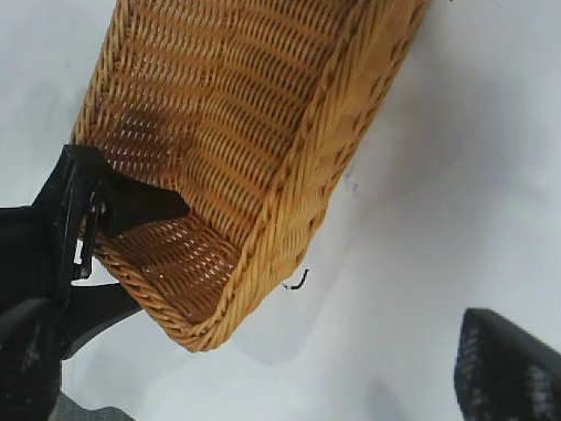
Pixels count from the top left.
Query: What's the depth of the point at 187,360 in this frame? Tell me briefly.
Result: From the lens, the point at 187,360 is about 44.3 cm away.
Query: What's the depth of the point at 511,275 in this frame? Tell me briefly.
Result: From the lens, the point at 511,275 is about 29.4 cm away.
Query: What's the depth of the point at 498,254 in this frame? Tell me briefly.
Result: From the lens, the point at 498,254 is about 29.8 cm away.
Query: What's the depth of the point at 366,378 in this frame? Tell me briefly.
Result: From the lens, the point at 366,378 is about 34.8 cm away.
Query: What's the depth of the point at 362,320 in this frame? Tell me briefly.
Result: From the lens, the point at 362,320 is about 34.8 cm away.
